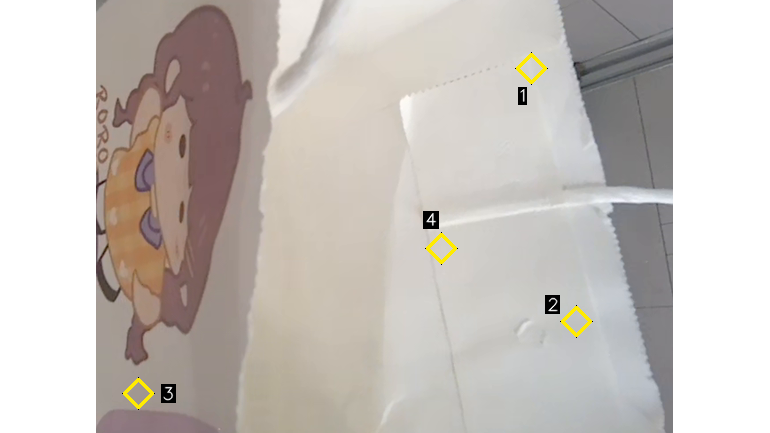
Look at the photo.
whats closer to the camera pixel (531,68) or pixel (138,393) pixel (138,393)
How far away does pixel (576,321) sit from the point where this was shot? 22 centimeters
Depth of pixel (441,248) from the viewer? 24 centimeters
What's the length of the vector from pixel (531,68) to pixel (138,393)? 17 centimeters
